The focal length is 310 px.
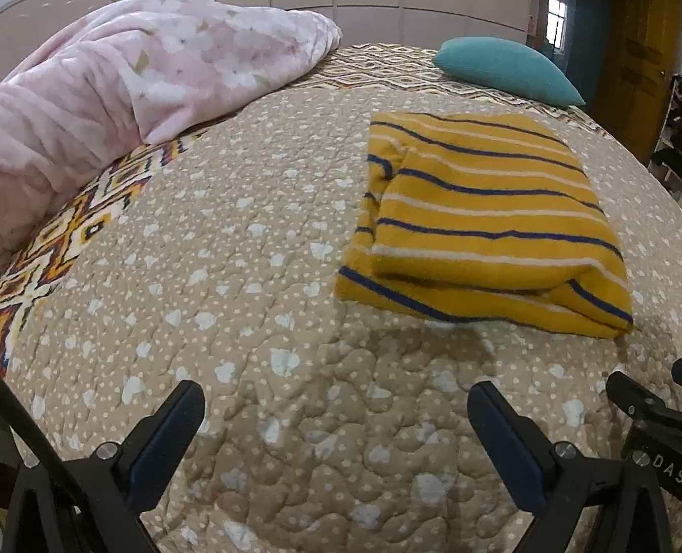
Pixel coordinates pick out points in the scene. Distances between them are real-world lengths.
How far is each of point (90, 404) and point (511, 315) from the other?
0.857ft

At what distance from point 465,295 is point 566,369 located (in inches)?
3.27

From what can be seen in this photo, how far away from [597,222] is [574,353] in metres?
0.090

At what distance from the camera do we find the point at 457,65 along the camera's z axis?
0.611 m

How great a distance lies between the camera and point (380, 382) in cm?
15.3

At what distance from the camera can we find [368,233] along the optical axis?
199 mm

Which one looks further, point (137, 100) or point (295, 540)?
point (137, 100)

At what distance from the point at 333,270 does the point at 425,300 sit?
66 mm

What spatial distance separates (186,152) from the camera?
1.201 ft

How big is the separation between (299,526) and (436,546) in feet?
0.208

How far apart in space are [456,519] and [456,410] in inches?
2.24

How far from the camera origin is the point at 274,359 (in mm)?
160

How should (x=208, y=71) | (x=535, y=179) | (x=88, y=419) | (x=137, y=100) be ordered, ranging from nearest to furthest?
(x=88, y=419)
(x=535, y=179)
(x=137, y=100)
(x=208, y=71)

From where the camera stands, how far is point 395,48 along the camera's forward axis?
1.017 meters

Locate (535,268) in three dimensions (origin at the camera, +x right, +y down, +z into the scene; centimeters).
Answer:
(10.9, -0.6, 15.1)

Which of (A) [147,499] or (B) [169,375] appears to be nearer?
(A) [147,499]

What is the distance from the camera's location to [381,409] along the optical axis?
0.466ft

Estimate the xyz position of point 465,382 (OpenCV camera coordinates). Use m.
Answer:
(0.067, 0.056, 0.150)

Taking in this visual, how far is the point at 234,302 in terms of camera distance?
0.623 feet

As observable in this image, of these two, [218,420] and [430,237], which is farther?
[430,237]

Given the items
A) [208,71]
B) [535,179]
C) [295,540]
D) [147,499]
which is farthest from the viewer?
[208,71]

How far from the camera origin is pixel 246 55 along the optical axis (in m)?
0.481

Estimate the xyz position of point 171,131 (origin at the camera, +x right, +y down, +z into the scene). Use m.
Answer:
(-0.275, -0.242, 0.416)
